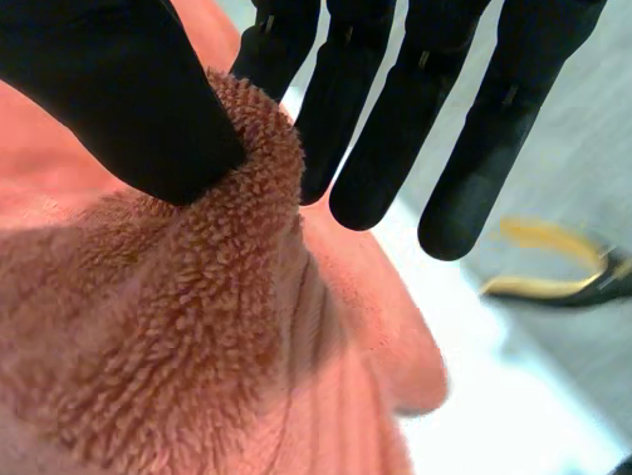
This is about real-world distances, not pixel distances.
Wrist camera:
From the spot at pixel (558, 83) to the spot at pixel (514, 351) it is 29.3 centimeters.
The spot at pixel (445, 339) lies at a distance from the spot at pixel (620, 393) of about 28.2 centimeters.
When the spot at pixel (445, 339) and the spot at pixel (558, 83) are compared by distance to the camera, the closer is the spot at pixel (445, 339).
The spot at pixel (450, 96) lies at roughly 60.1 centimeters from the camera.
